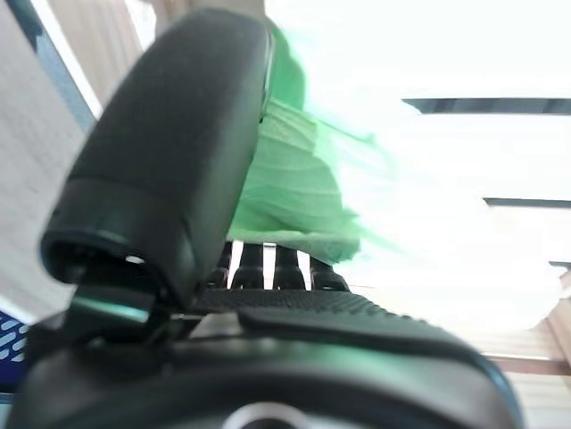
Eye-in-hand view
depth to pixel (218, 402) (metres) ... 0.043
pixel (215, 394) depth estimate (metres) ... 0.043
